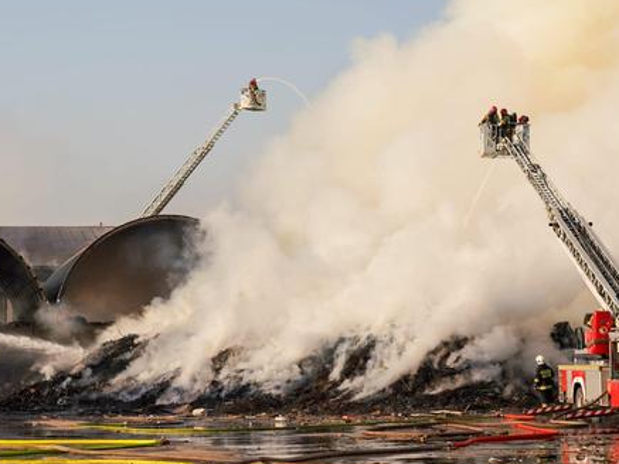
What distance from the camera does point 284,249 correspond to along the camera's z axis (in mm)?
51090

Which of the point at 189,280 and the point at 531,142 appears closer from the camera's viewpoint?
the point at 531,142

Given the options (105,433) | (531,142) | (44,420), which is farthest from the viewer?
(531,142)

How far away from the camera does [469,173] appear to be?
48143 millimetres

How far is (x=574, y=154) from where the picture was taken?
45290mm

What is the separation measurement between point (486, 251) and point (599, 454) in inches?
744

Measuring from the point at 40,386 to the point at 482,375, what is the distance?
58.4ft

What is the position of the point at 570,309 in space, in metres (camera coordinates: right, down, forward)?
(7.80, 2.31, 43.16)

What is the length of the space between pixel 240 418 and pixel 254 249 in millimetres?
12558

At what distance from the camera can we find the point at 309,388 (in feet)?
140

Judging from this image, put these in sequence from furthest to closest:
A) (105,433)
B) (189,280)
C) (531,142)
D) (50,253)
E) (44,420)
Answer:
(50,253)
(189,280)
(531,142)
(44,420)
(105,433)

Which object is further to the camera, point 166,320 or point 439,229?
point 166,320

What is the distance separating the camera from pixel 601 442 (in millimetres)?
27555

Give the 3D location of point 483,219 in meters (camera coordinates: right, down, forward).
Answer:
(5.42, -0.37, 44.77)

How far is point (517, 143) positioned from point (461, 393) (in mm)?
9524

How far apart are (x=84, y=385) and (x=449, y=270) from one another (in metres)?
14.4

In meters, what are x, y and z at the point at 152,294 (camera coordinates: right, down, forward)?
(-7.43, 2.98, 67.57)

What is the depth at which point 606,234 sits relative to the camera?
143 ft

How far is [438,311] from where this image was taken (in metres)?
42.4

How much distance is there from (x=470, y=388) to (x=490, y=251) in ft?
15.8

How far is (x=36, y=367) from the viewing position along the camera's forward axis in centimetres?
5323

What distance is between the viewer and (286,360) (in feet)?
146

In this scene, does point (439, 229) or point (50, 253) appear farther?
point (50, 253)
